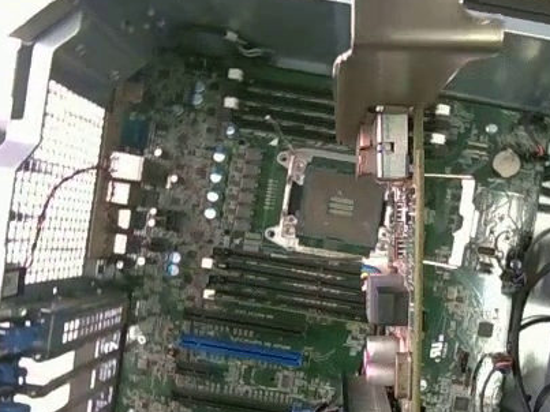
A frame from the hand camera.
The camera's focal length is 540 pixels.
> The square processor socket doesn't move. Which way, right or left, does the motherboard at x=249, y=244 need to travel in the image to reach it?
Right
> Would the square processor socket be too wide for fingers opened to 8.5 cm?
No
